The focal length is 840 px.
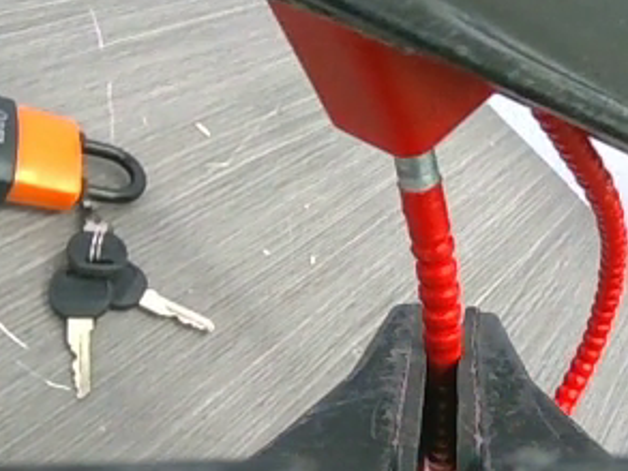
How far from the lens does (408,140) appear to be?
0.091 metres

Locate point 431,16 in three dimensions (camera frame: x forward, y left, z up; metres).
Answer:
(0.071, -0.010, 0.019)

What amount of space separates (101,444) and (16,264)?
0.080 metres

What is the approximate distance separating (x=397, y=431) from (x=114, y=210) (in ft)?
1.012

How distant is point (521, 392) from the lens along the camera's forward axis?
9.8cm

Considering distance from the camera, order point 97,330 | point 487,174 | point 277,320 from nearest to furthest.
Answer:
point 97,330 → point 277,320 → point 487,174

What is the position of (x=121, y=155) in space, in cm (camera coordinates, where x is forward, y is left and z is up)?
(38.8, 8.3, 3.6)

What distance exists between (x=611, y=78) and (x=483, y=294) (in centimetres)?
38.0

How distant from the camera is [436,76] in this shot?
3.42 inches

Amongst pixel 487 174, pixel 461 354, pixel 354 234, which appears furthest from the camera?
pixel 487 174

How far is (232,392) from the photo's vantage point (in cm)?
35.0

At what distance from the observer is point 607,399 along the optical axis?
455 millimetres

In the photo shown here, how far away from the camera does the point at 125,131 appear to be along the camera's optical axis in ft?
1.352

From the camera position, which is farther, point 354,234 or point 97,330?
point 354,234

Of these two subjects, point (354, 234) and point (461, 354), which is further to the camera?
point (354, 234)

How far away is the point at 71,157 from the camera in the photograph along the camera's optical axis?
1.185 ft

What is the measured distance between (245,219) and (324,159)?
0.075 m

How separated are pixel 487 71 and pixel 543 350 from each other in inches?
15.84

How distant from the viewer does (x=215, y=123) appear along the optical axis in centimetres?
44.5

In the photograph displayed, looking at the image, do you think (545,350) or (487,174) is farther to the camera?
(487,174)

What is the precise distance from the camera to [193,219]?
1.304 ft

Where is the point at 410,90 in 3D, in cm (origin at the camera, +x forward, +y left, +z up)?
(8.7, -1.0, 1.5)

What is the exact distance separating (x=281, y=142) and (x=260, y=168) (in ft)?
0.090
